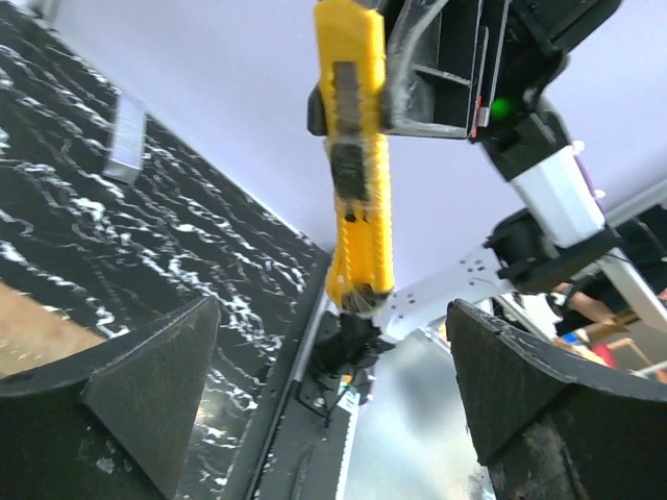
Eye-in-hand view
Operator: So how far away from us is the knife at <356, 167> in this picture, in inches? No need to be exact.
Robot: Looks like 6in.
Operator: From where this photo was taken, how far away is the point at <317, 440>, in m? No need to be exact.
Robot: The camera is 0.60m from the point at <317, 440>.
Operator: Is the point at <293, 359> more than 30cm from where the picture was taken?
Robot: Yes
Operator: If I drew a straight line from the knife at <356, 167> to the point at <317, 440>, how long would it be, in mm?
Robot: Approximately 545mm.
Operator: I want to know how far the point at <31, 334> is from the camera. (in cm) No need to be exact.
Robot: About 25cm.
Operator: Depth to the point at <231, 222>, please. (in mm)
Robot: That's 743mm.
